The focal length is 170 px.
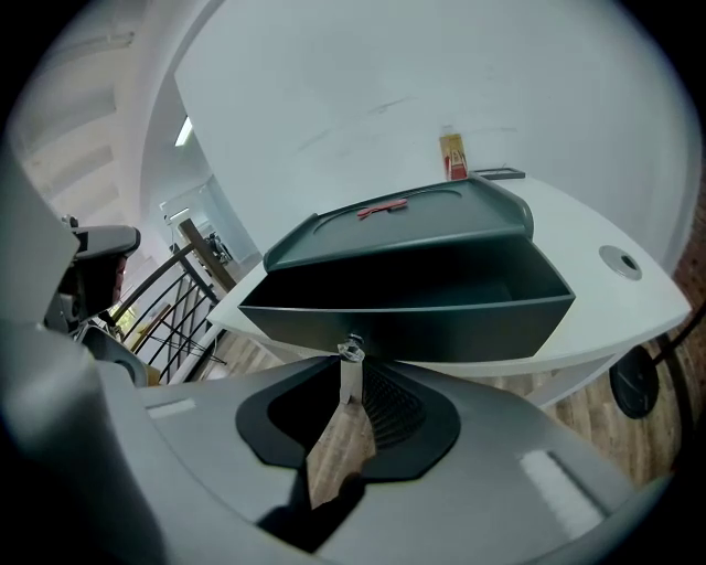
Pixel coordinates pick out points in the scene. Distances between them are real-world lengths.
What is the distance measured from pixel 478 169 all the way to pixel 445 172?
0.381 feet

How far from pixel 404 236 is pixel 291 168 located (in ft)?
2.366

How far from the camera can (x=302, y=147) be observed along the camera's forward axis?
0.542 m

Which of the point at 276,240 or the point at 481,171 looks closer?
the point at 481,171

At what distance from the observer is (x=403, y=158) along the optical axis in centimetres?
48.1

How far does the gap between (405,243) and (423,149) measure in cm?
54.1

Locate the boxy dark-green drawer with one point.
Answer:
(441,315)

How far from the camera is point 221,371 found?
1.179 metres

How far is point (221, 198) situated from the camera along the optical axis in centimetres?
313.3

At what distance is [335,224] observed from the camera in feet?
0.687

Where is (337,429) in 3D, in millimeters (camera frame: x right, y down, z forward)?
(-81, 715, 623)

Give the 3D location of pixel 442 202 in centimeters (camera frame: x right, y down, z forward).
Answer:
(9.0, -7.7, 14.9)

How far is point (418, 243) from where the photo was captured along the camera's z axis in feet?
0.358

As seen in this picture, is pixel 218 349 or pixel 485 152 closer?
pixel 485 152

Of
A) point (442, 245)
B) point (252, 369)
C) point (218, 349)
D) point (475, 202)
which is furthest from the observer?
point (218, 349)

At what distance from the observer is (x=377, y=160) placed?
510 millimetres

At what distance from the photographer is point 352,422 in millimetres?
636

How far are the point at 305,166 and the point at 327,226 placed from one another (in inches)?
22.22
